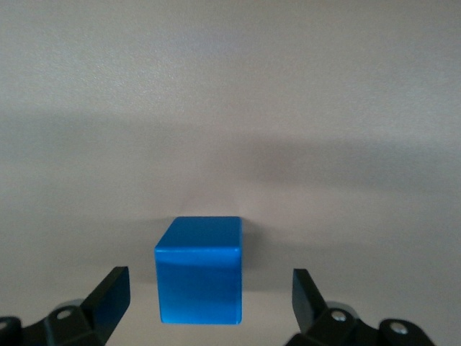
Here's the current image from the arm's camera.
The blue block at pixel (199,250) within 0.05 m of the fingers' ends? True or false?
True.
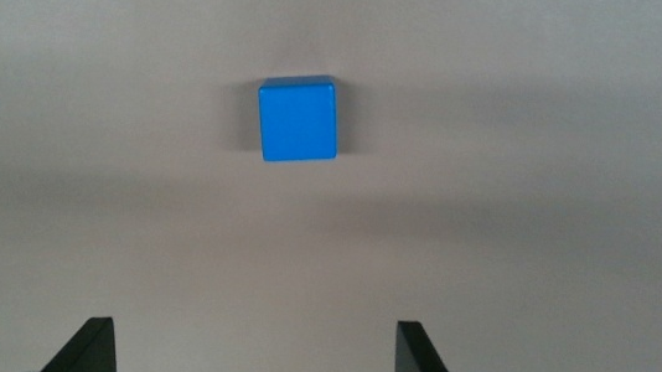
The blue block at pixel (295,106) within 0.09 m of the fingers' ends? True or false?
False.
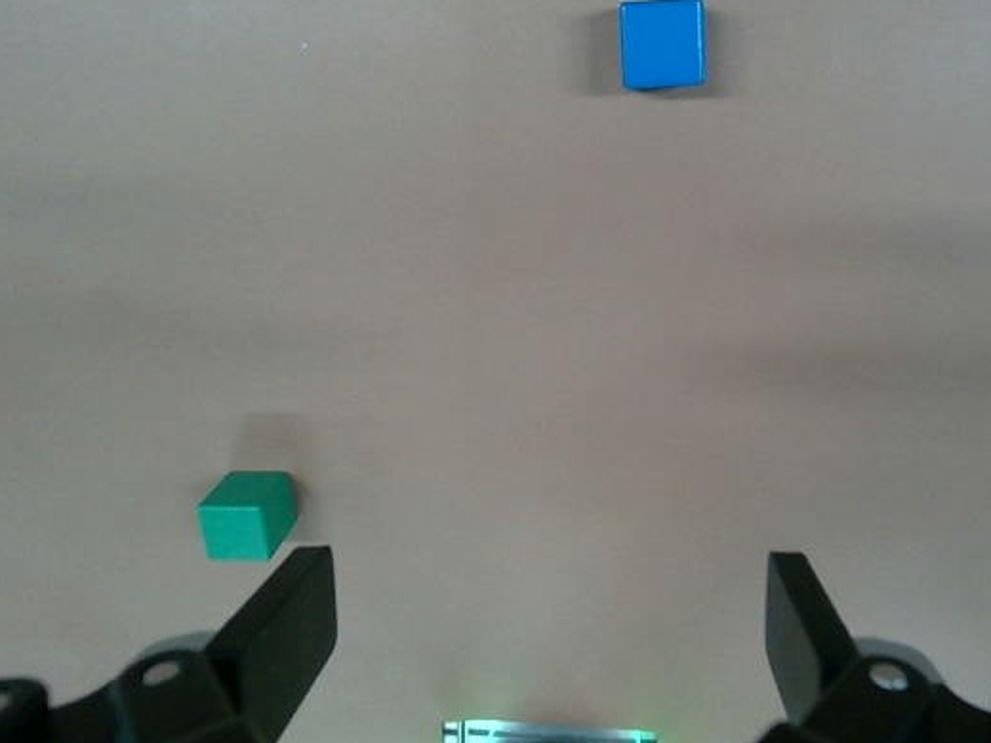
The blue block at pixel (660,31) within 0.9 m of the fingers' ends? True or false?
True.
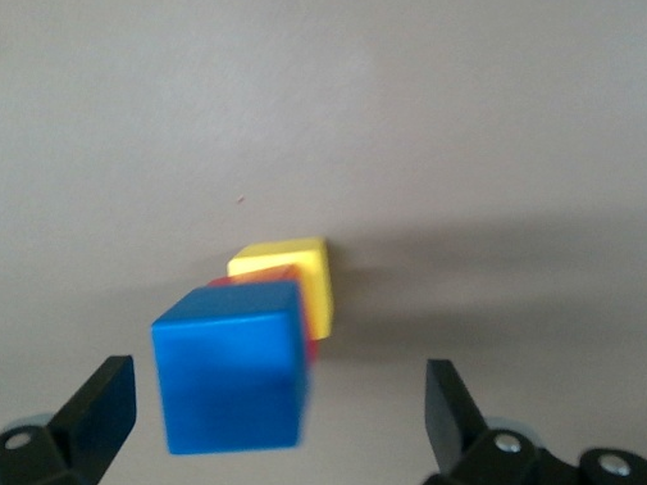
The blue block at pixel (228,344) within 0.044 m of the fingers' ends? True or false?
True.
